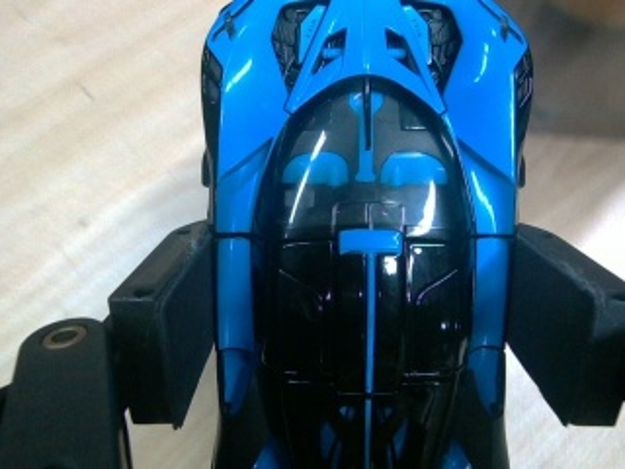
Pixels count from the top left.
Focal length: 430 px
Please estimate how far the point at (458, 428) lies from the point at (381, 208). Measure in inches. Straight line: 1.8 in.
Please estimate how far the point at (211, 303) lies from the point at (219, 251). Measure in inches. Straight line: 0.4 in.
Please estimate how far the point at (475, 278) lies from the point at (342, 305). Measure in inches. Straight line: 1.1 in.
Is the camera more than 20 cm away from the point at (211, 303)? no
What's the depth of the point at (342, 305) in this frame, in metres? That's 0.078 m.
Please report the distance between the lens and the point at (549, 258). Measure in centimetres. Somewhere near 7.7 cm.
